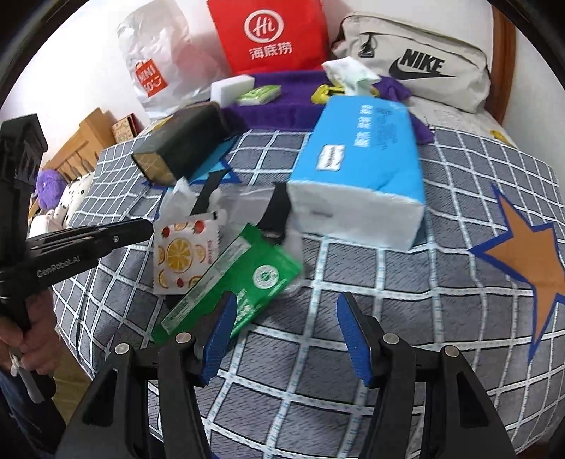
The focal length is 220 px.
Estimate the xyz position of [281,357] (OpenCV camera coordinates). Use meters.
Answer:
(-0.003, 0.076, 0.126)

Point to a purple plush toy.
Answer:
(47, 187)

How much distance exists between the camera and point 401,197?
11.1cm

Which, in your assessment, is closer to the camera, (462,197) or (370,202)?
(370,202)

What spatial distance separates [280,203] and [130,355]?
162 mm

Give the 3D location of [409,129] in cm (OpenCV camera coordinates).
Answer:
(10.2, -9.2, 14.3)

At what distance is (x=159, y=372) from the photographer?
0.171ft

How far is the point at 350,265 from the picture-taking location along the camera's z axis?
0.150m

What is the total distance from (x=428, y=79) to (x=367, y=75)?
20.6 centimetres

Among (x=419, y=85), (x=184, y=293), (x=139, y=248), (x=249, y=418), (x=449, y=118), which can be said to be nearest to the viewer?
(x=249, y=418)

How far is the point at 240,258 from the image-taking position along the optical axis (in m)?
0.154

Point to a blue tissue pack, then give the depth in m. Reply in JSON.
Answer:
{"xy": [360, 166], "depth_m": 0.124}

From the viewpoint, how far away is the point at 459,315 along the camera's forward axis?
10.0cm

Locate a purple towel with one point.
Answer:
(282, 102)

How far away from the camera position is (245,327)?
0.141 metres

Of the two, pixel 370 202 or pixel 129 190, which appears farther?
pixel 129 190

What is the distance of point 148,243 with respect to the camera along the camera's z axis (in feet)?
0.649

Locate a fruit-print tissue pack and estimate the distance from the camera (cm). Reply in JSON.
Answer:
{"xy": [183, 252], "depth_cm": 16.0}

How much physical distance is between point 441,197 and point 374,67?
320mm

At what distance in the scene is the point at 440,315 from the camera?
104 millimetres

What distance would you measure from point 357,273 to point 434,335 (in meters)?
0.070

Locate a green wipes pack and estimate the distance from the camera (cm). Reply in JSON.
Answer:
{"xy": [233, 282], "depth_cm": 14.6}
